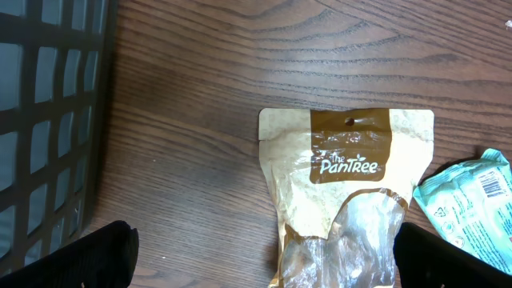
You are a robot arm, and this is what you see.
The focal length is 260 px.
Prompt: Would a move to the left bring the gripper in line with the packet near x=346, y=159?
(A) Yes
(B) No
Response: (B)

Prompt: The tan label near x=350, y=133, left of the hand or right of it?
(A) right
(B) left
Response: (A)

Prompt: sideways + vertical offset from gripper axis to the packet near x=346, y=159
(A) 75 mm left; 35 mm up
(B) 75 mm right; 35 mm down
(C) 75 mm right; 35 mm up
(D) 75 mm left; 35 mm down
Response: (B)

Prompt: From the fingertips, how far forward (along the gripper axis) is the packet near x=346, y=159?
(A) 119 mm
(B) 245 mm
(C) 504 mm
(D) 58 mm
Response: (A)

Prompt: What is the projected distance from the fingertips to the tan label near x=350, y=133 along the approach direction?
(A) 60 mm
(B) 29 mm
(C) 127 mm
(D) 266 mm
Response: (C)

